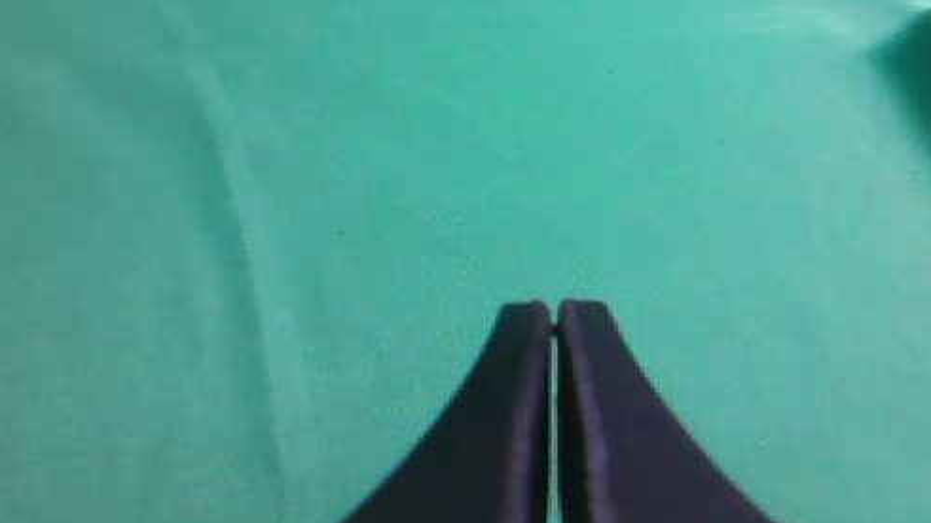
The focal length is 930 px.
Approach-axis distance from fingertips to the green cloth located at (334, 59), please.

0.265 meters or so.

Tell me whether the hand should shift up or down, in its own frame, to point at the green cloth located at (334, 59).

The gripper should go down.

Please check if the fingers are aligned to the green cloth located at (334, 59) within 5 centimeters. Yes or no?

No.

